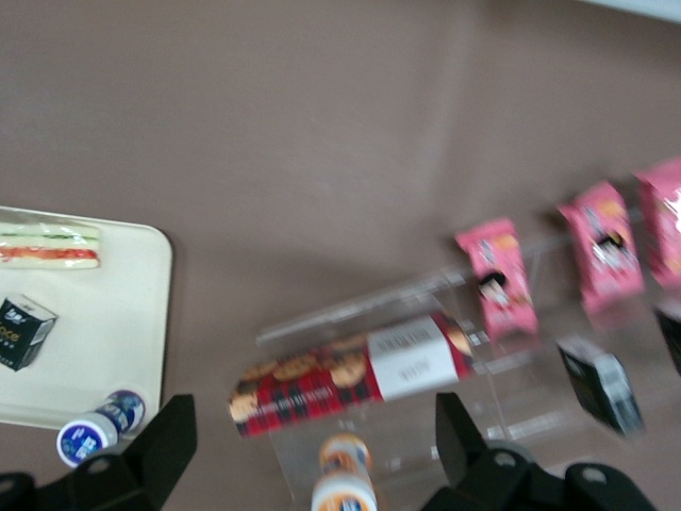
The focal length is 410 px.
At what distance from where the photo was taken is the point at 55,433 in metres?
0.52

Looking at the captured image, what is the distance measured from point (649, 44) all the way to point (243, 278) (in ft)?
1.77

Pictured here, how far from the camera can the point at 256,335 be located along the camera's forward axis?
0.50 m

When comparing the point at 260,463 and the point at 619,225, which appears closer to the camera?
the point at 619,225

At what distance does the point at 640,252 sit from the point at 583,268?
0.307 feet

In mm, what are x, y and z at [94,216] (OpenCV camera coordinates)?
(-305, -48, 494)

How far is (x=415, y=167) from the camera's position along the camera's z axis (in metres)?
0.48

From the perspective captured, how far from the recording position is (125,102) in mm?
480

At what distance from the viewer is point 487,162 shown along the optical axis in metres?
0.48

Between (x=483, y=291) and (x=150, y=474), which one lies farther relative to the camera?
(x=483, y=291)

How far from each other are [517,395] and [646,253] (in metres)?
0.22

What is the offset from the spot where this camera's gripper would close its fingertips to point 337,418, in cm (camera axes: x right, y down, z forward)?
(0.1, 14.9, 35.3)

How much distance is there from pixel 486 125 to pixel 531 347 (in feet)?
0.89

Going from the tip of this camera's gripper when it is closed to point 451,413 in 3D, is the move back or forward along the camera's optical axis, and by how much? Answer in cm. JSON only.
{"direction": "back", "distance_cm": 3.5}

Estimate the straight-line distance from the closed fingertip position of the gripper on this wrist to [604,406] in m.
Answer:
0.32

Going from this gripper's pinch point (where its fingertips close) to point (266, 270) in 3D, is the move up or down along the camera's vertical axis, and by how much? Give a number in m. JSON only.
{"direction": "up", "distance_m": 0.035}

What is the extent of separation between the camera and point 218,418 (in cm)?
51.5

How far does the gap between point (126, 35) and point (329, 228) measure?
0.33 m

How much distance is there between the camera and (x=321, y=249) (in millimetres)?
491

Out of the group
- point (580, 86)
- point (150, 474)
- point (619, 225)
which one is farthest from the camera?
point (580, 86)

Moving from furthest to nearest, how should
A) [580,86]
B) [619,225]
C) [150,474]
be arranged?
[580,86] > [619,225] > [150,474]

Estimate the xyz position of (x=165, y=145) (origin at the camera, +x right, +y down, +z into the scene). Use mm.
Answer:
(-213, -132, 484)

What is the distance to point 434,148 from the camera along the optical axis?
0.48m

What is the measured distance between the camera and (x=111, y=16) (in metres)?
0.47

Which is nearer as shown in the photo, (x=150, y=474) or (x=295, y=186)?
(x=150, y=474)

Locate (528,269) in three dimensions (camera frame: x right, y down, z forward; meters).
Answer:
(0.218, 0.016, 0.487)

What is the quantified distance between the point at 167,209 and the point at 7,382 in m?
0.30
